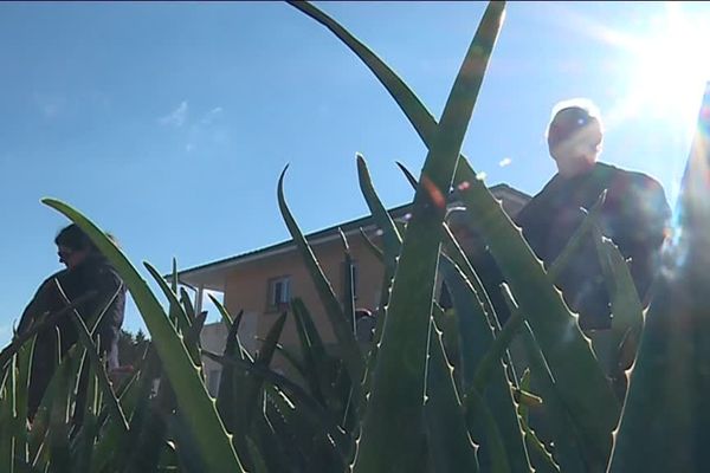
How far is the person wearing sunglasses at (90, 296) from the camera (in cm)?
159.2
